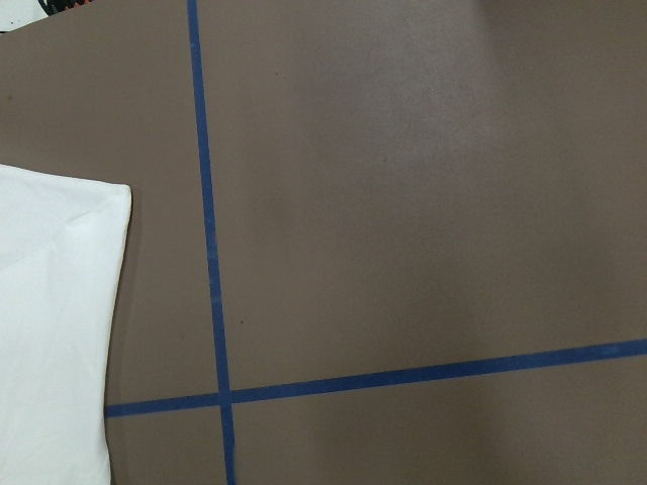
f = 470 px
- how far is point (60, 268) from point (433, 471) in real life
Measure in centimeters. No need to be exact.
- Measured point to point, point (433, 471) and point (60, 268) are 36 cm apart.
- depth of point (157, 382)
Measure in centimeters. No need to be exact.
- The depth at point (157, 382) is 39 cm.
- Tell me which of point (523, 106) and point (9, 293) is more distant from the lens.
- Seen from the camera, of point (523, 106) and point (9, 293) the further one is point (9, 293).
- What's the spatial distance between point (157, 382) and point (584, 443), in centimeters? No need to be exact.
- Between point (157, 382) and point (584, 443), the distance is 32 cm.
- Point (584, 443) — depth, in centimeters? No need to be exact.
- Seen from the camera, point (584, 443) lies at a depth of 31 cm.
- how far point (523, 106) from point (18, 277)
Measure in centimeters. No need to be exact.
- Point (18, 277) lies at a distance from point (523, 106) of about 47 cm.
